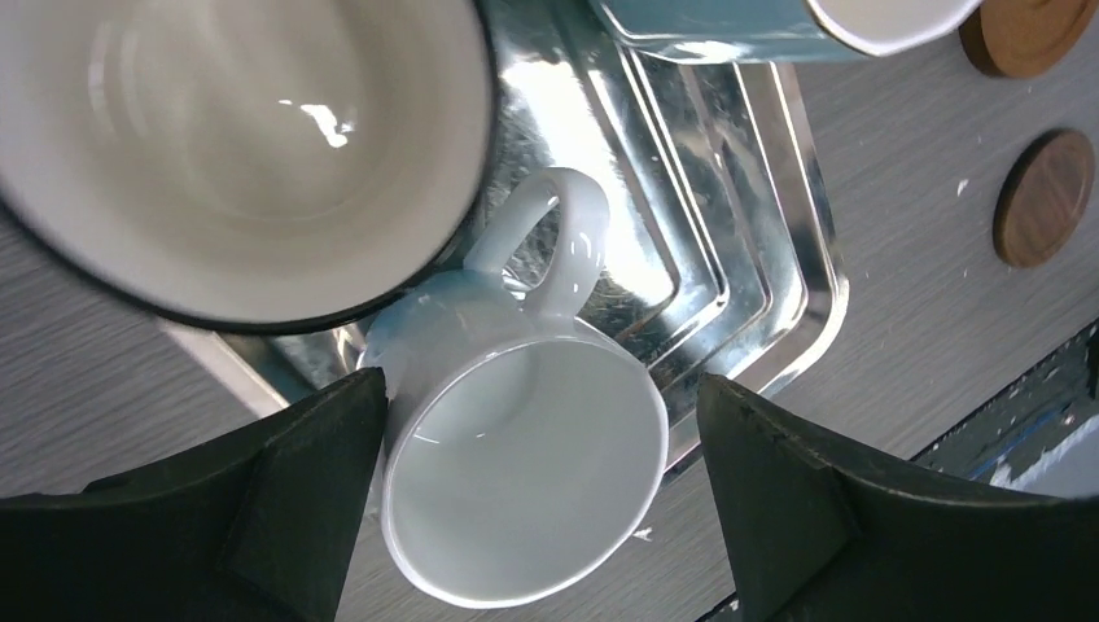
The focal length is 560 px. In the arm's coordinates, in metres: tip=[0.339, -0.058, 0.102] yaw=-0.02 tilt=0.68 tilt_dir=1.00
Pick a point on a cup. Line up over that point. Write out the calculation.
Cup: at (528, 426)
Going straight down, the gripper lands at: (457, 298)
Error right in the image: about 0.008 m
Error up in the image: about -0.030 m
Image right, in the arm's axes = (cos(yaw), sin(yaw)) = (cos(-0.02), sin(-0.02)) = (1.000, -0.020)
Image up, in the arm's axes = (-sin(yaw), cos(yaw)) = (0.020, 1.000)
Move = error right * image right + error up * image up = 0.008 * (1.000, -0.020) + (-0.030) * (0.020, 1.000) = (0.007, -0.030) m
Target = tip + move = (0.339, -0.058) + (0.007, -0.030) = (0.346, -0.088) m
Distance to move = sqrt(0.007^2 + (-0.030)^2) = 0.031 m
Lined up already (within 0.02 m)? 0.031 >= 0.02, so no
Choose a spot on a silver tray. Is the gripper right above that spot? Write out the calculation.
Silver tray: at (719, 301)
Going straight down, the gripper lands at: (457, 298)
Error right in the image: about 0.135 m
Error up in the image: about -0.017 m
Image right, in the arm's axes = (cos(yaw), sin(yaw)) = (cos(-0.02), sin(-0.02)) = (1.000, -0.020)
Image up, in the arm's axes = (-sin(yaw), cos(yaw)) = (0.020, 1.000)
Move = error right * image right + error up * image up = 0.135 * (1.000, -0.020) + (-0.017) * (0.020, 1.000) = (0.135, -0.020) m
Target = tip + move = (0.339, -0.058) + (0.135, -0.020) = (0.474, -0.078) m
Distance to move = sqrt(0.135^2 + (-0.020)^2) = 0.136 m
Lined up (within 0.02 m)? 0.136 >= 0.02, so no
